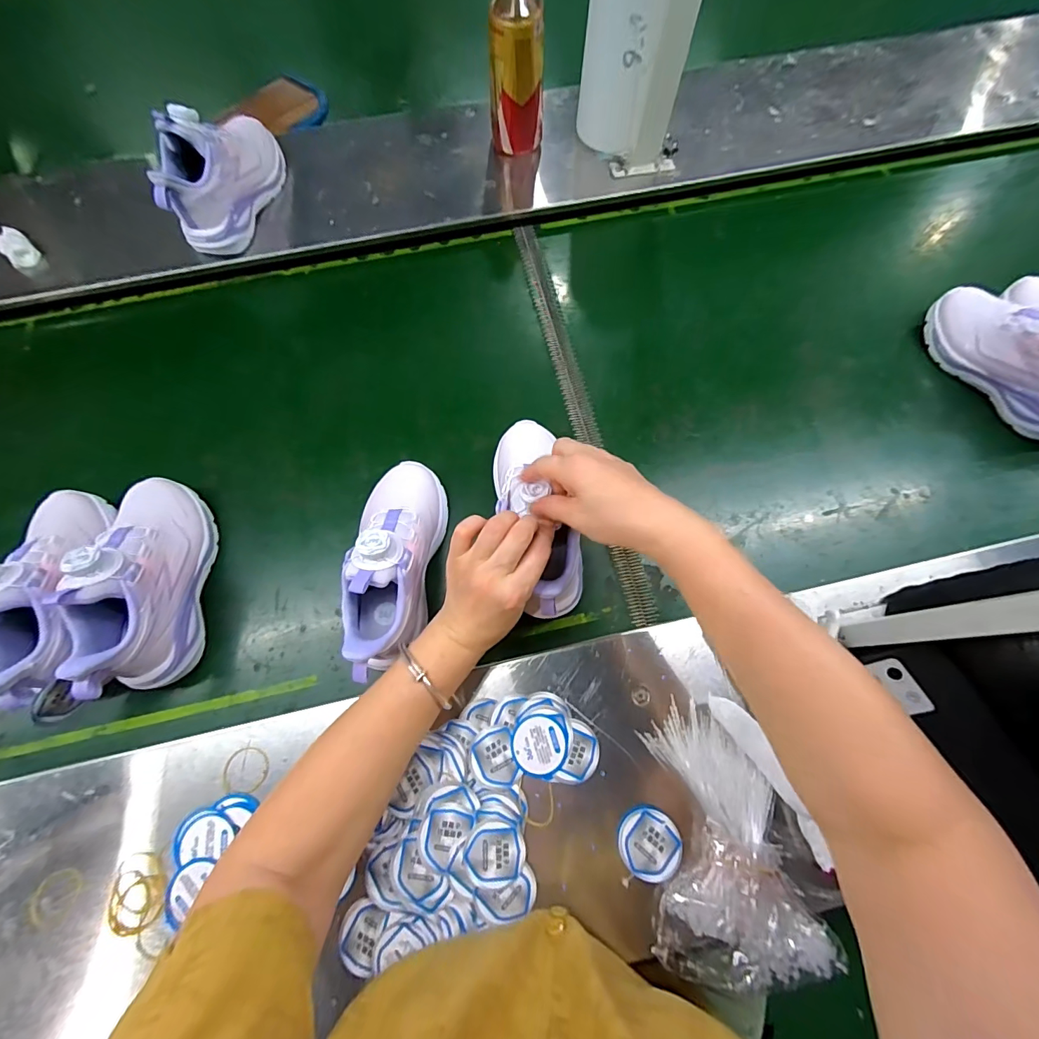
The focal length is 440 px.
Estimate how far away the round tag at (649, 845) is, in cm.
35.6
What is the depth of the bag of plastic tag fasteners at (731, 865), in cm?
34.9
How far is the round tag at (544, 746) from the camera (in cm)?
37.9
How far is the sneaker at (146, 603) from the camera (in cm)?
41.4
